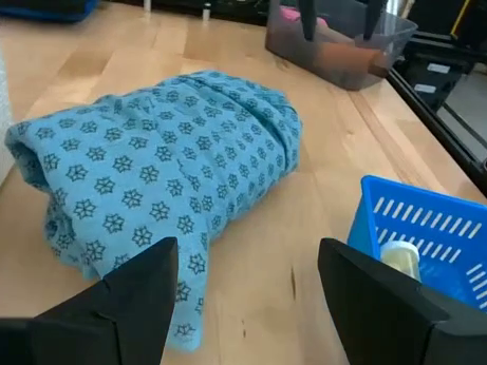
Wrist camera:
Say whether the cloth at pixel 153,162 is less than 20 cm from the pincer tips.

yes

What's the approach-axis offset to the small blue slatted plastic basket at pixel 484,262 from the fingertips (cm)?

12.9 cm

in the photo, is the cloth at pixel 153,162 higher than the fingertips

yes

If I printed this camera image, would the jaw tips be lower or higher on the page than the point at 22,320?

higher

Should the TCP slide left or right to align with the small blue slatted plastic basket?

right

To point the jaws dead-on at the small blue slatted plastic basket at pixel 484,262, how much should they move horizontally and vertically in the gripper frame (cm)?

19.6 cm to the right / 8.3 cm down

